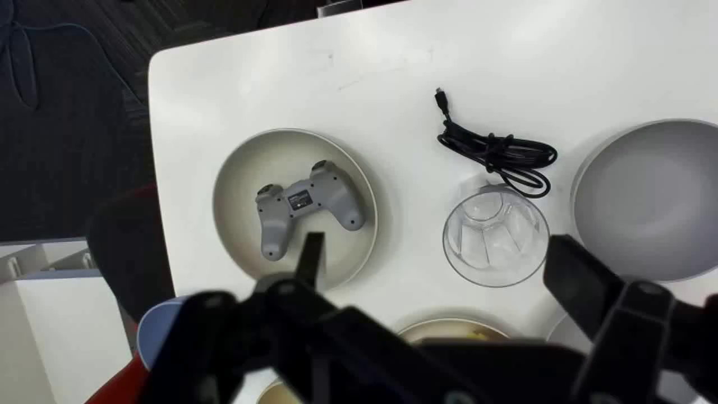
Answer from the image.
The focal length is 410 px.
Prompt: What's the depth of point x=493, y=313 in this frame? (Unit: millimetres) Digits only.
Response: 556

Prompt: Can you tell how far the table seen at x=561, y=67 is from the camera? (Unit: millimetres) Digits only.
Response: 462

Prompt: Estimate the camera's range to point x=691, y=26. (Unit: millimetres) Digits only.
Response: 427

Prompt: The gray bowl seen at x=650, y=202 — depth? (Unit: millimetres) Digits only.
Response: 477

Prompt: Could you check which is nearer to the camera, point x=534, y=157 or the blue bowl seen at x=151, y=328?
Response: point x=534, y=157

Prompt: Would you say the beige plate seen at x=242, y=168 is behind point x=54, y=238, depth-wise, from the camera's view? Reply YES or NO.
Response: NO

Prompt: What is the distance between the camera and point x=245, y=198? (Unit: millimetres) Digits only.
Response: 561

